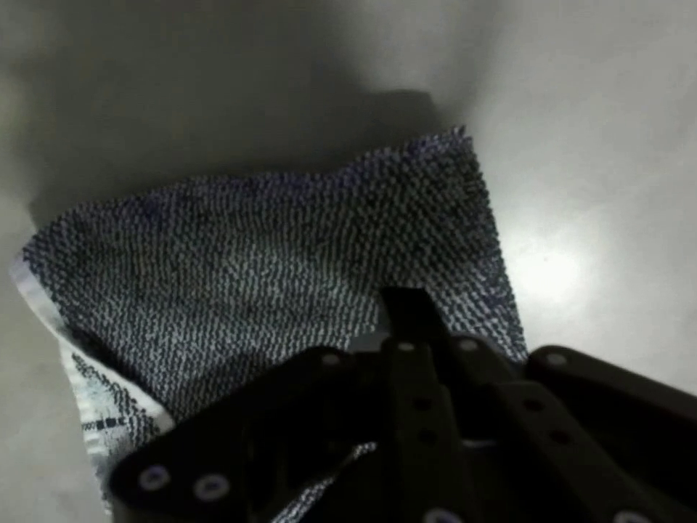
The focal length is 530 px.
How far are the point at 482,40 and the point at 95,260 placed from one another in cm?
17.6

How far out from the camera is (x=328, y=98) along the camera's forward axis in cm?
22.0

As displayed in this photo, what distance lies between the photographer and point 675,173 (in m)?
0.223

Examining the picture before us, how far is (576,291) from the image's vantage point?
0.785 ft

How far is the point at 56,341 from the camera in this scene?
0.262 meters

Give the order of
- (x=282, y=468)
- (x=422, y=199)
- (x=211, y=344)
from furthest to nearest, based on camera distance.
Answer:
(x=211, y=344), (x=422, y=199), (x=282, y=468)

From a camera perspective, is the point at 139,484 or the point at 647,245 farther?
the point at 647,245

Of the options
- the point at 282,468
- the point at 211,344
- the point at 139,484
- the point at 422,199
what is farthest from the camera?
the point at 211,344

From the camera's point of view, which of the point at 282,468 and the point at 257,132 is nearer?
the point at 282,468

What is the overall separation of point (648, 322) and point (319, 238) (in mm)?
152

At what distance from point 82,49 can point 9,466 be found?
9.15 inches

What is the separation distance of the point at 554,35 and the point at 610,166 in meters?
0.056

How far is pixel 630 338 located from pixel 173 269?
0.200 meters

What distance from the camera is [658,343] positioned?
0.245 metres

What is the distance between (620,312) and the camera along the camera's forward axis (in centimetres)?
24.1

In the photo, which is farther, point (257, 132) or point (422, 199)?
point (257, 132)

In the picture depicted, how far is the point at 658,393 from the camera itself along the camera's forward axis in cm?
11.2

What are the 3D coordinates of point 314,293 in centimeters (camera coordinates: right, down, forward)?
(-1.3, 1.2, 20.5)

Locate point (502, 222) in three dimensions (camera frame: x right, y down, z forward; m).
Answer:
(0.065, -0.017, 0.232)

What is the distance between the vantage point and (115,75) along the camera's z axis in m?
0.221

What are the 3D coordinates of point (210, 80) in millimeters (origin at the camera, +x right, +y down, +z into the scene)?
(-58, -76, 220)

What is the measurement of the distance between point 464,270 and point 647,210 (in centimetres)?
9.4

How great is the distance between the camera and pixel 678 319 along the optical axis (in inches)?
9.48
